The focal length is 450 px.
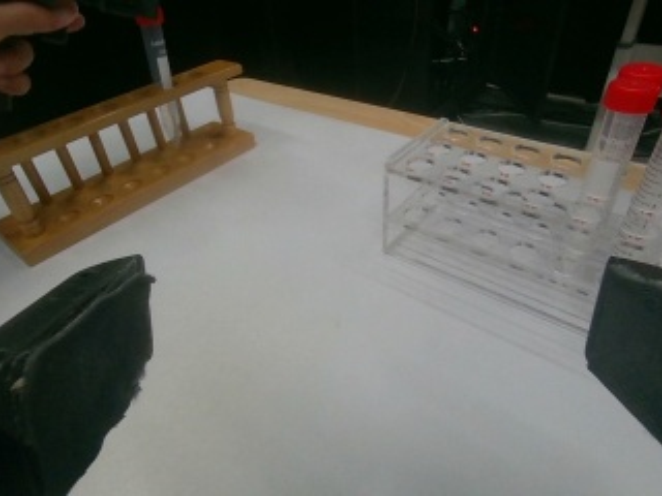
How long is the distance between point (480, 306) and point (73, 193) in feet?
1.155

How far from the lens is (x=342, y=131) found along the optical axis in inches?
19.34

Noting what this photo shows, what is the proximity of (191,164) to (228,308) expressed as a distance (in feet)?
0.623

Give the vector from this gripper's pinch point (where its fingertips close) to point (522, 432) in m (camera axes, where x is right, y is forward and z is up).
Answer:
(0.084, 0.102, -0.082)

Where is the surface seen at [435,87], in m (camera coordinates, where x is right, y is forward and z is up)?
(0.399, 1.729, 0.616)

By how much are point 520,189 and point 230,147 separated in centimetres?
29.5

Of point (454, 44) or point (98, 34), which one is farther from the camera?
point (454, 44)

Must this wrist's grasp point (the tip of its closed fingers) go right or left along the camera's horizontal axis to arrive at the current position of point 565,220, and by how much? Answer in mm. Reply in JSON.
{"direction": "right", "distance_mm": 114}

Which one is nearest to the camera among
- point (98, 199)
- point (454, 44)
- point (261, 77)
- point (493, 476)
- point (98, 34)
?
point (493, 476)

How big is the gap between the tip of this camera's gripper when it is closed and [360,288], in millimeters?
187

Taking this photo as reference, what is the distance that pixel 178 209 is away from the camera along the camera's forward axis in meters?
0.389

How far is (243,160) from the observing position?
455 millimetres

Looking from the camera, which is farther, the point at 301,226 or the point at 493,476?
the point at 301,226

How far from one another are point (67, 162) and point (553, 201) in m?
0.376

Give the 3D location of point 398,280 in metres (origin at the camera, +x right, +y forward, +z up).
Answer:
(0.045, 0.303, -0.021)

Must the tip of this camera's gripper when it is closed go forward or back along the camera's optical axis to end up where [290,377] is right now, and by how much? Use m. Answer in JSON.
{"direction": "forward", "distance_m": 0.135}

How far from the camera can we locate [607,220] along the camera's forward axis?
0.753 ft

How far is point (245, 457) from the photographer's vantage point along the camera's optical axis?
0.214m

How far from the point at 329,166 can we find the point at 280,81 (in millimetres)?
1311

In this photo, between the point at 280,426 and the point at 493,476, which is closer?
the point at 493,476

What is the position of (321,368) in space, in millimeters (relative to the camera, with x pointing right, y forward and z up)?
(-5, 251, -67)

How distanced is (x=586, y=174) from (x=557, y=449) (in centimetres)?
14.1

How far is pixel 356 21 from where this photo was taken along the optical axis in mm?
1483

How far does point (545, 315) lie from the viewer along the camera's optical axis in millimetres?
270

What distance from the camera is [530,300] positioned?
0.915ft

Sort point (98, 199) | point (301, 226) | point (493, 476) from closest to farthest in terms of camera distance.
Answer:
point (493, 476), point (301, 226), point (98, 199)

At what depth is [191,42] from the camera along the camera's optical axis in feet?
4.698
